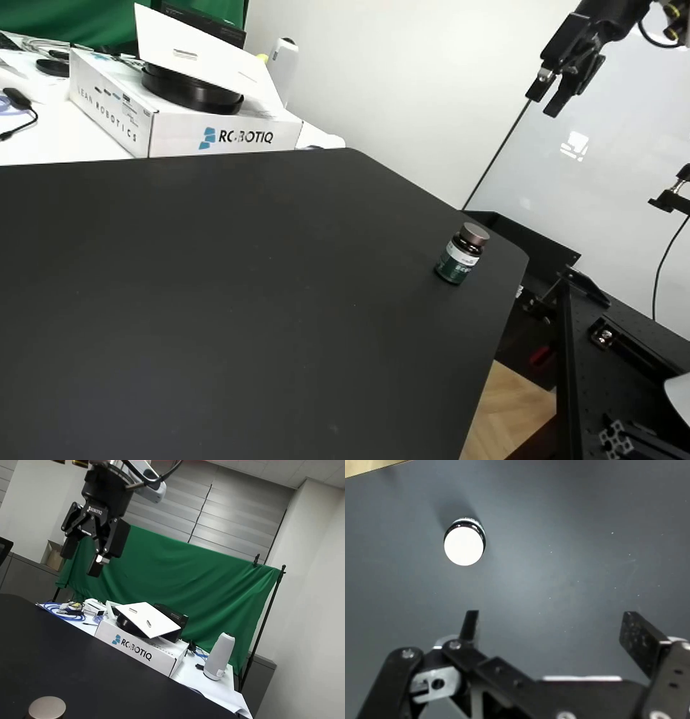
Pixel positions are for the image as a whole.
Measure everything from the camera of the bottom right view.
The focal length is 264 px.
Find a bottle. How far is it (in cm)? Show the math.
Position in the image: (464, 546)
Endpoints: (443, 541), (485, 541)
Size in the image = 485 − 443 = 42 px
Actual size ≈ 5.9 cm
Depth = focal length × actual size / size in the image = 264 × 5.9 / 42 = 37.1 cm
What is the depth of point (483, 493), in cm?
45.9
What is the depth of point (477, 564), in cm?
50.3
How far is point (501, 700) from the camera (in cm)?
8.2
